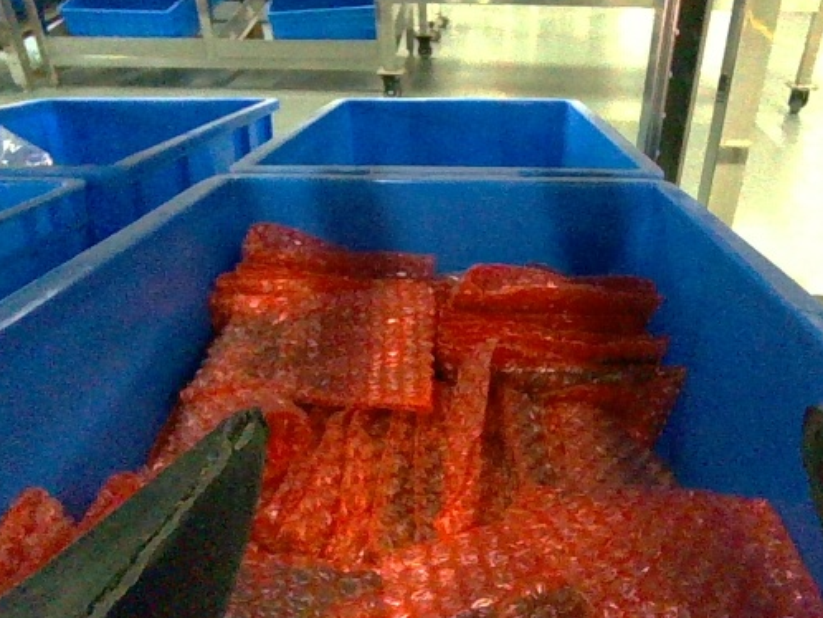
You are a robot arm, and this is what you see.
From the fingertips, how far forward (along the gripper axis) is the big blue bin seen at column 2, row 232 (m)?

That'd be 0.29 m.

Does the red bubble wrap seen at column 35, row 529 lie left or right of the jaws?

Looks like left.

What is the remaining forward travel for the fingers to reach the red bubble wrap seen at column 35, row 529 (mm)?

I'd say 87 mm.

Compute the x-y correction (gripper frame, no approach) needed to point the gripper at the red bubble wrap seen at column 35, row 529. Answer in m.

You'd move 0.17 m to the left and 0.13 m down.

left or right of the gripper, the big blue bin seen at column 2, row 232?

Hmm, left.

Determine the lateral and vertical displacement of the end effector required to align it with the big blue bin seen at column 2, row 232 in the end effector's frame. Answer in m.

In the tool frame, pointing the fingers straight at the big blue bin seen at column 2, row 232 calls for a shift of 0.31 m to the left and 0.11 m down.

